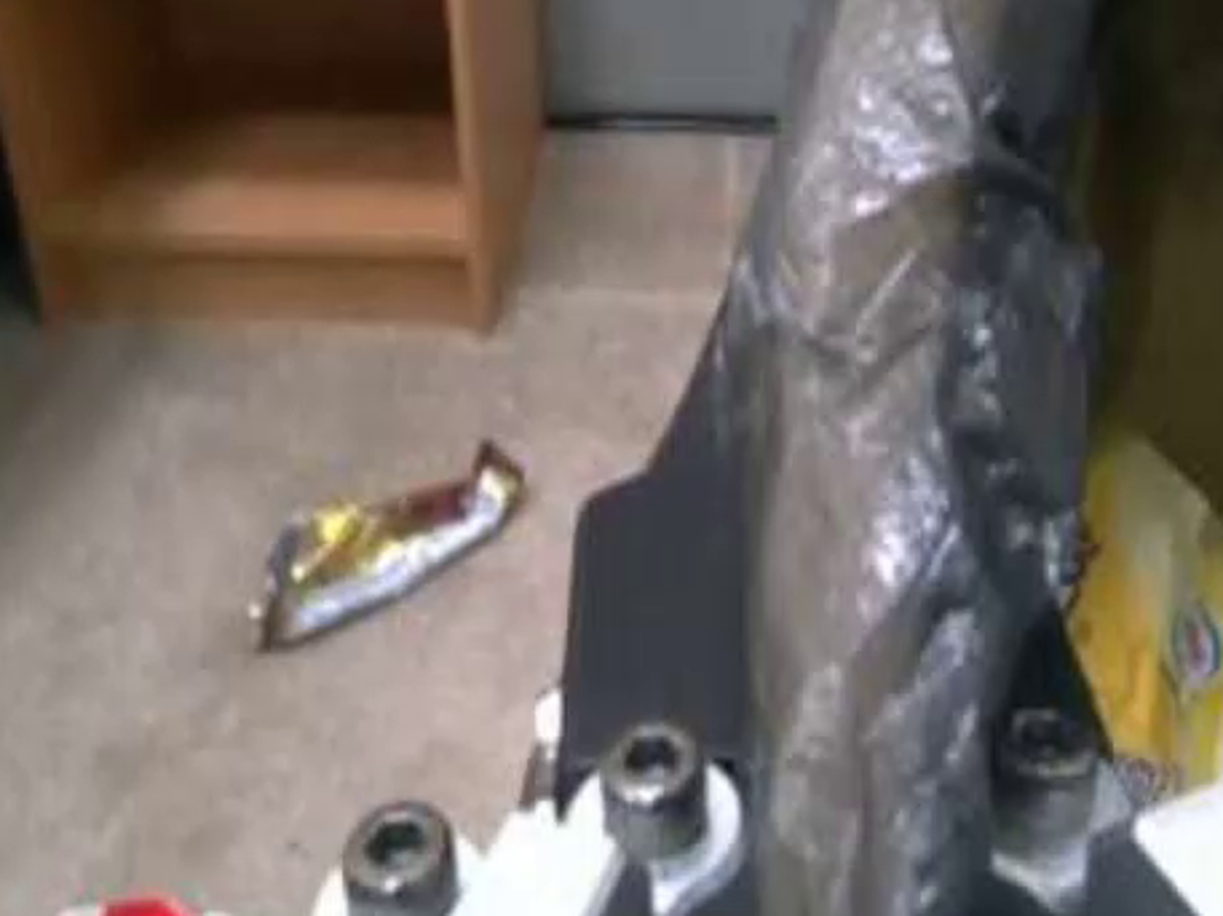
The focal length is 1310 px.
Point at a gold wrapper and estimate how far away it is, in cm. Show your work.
Position in the image: (384, 553)
Endpoints: (260, 599), (522, 478)
Span in pixels = √((522 − 260)² + (599 − 478)²) = 289 px
True span ≈ 19.0 cm
Distance = focal length × true span / span in pixels = 1310 × 19.0 / 289 = 86.1 cm
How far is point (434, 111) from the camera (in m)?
1.23
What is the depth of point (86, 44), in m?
1.12
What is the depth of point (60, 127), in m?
1.09
